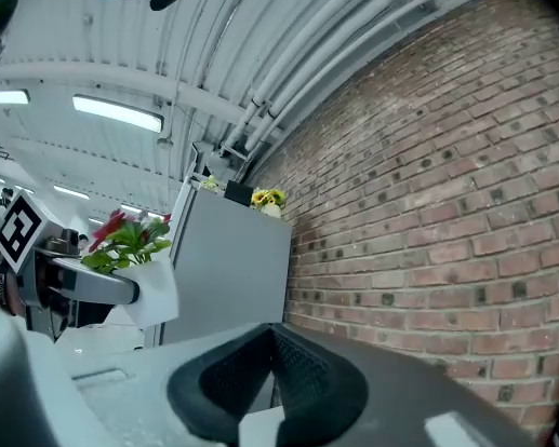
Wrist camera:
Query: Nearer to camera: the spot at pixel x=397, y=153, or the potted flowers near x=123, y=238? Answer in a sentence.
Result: Of the two, the spot at pixel x=397, y=153 and the potted flowers near x=123, y=238, the one nearest the camera is the potted flowers near x=123, y=238.
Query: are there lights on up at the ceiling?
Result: yes, several long lights are glowing up there.
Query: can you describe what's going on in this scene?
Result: a robot gripper is in a room with a brick wall on the right and a white ceiling with pipes and bright lights overhead. on the left, another gripper with a black and white square marker is by a white pot of red flowers and green leaves. a tall grey cabinet stands behind it with some yellow flowers on top.
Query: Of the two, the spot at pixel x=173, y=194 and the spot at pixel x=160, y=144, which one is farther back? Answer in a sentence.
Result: Comparing the spot at pixel x=173, y=194 with the spot at pixel x=160, y=144, the object at greater depth is the spot at pixel x=173, y=194.
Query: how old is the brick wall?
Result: can't tell from a photo
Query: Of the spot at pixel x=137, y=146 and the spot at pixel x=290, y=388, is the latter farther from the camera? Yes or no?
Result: No.
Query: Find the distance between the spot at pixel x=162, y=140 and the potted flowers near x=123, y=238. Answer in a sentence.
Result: Taking depth into account, the spot at pixel x=162, y=140 and the potted flowers near x=123, y=238 are 2.05m apart.
